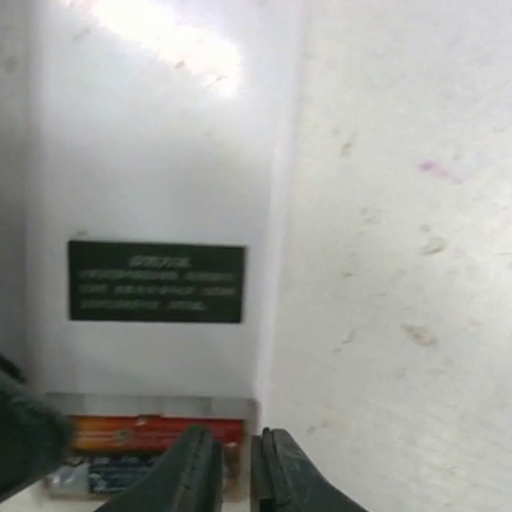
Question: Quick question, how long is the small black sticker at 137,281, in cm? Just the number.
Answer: 3.6

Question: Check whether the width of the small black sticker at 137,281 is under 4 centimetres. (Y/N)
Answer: Y.

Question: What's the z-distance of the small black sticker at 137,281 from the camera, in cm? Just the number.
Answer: 13.8

